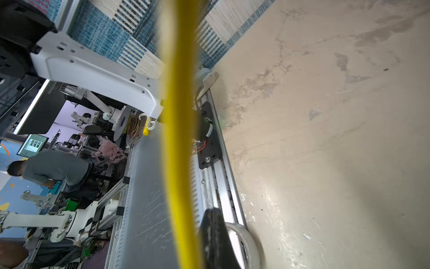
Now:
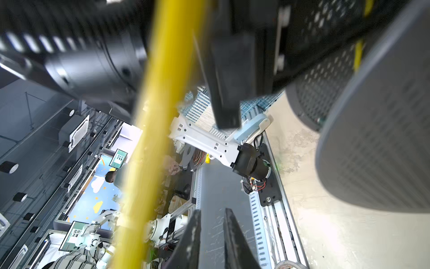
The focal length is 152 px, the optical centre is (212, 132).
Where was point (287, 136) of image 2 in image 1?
[232, 89]
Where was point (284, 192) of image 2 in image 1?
[225, 148]
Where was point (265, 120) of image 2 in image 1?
[210, 74]
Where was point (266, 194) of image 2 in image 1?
[205, 155]
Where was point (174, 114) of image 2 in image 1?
moved
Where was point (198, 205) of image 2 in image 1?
[132, 184]
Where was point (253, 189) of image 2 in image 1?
[193, 153]
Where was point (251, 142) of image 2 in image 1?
[194, 104]
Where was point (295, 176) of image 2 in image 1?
[237, 129]
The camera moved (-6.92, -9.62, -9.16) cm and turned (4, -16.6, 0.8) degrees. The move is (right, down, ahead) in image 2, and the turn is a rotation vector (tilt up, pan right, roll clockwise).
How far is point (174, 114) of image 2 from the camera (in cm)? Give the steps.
Match in image 1: it moved, so can't triangulate
Estimated depth ≈ 6.5 cm
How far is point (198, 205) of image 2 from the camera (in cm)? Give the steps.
Match in image 1: (132, 184)
Lens distortion: small, but non-square pixels can throw off triangulation
Estimated depth ≈ 77.3 cm
